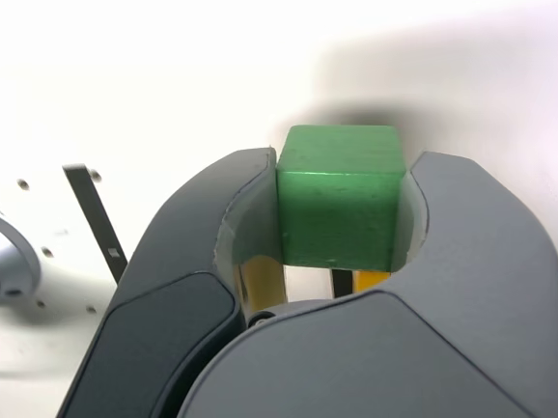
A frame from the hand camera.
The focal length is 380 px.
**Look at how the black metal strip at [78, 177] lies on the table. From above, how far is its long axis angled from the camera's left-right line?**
80°

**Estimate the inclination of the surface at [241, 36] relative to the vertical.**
90°

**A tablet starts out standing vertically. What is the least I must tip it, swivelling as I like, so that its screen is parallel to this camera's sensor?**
58°

